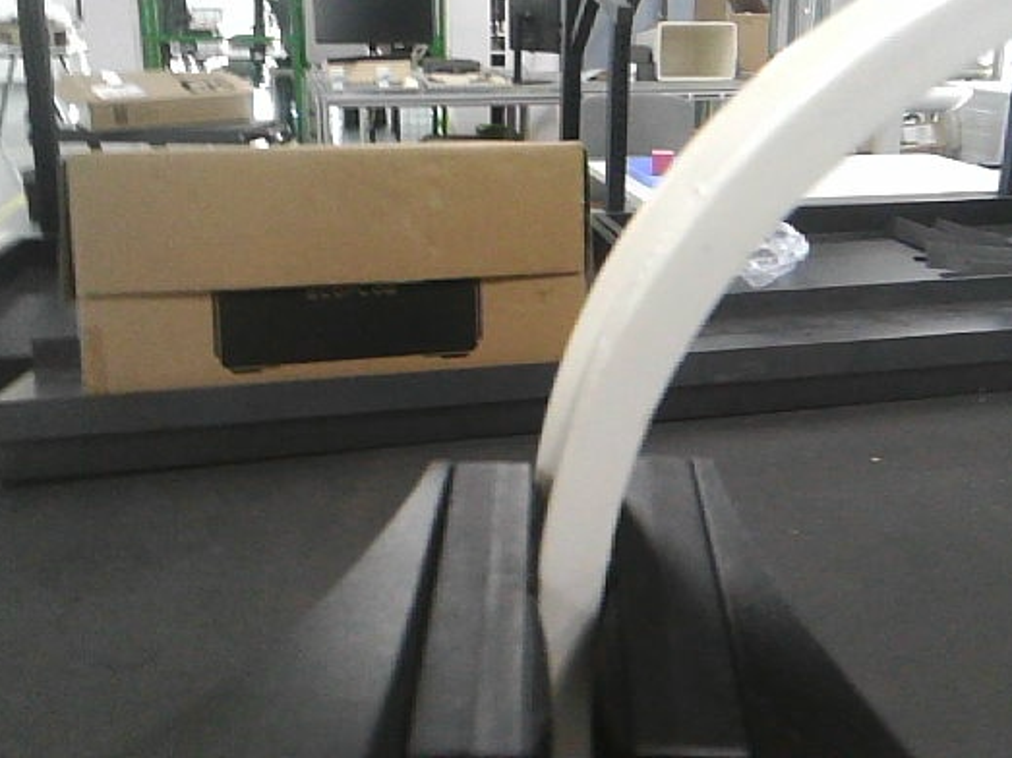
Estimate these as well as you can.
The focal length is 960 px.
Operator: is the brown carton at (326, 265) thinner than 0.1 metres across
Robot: no
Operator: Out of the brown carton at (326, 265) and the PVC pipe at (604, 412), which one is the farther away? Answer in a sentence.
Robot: The brown carton is the more distant one.
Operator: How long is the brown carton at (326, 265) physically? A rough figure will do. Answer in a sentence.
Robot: It comes to about 0.46 metres.
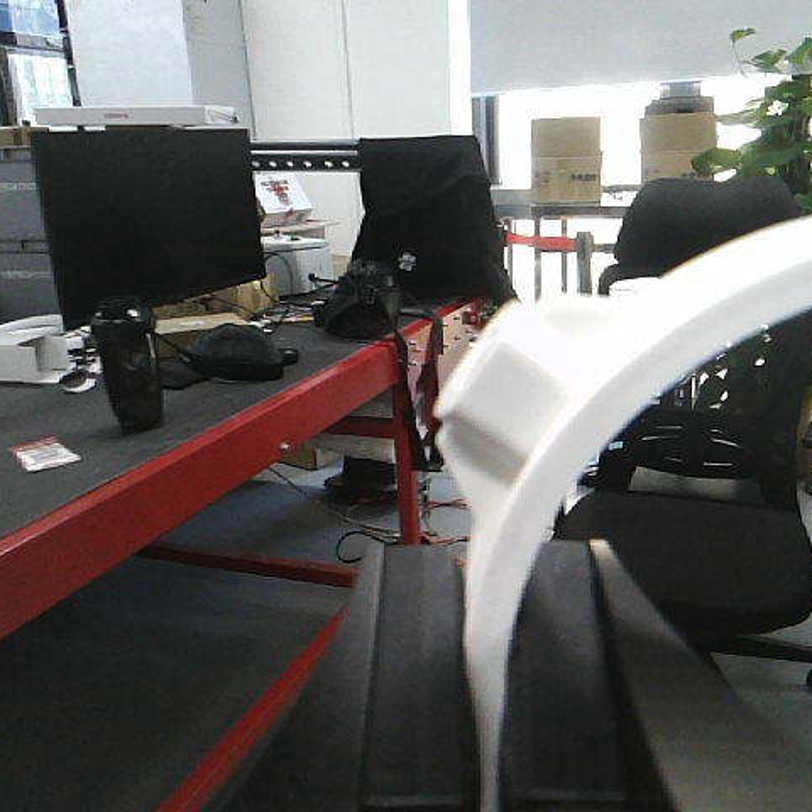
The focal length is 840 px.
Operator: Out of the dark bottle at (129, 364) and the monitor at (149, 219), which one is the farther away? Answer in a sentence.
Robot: The monitor is the more distant one.
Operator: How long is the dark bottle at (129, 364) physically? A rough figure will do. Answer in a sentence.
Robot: It comes to about 0.22 metres.
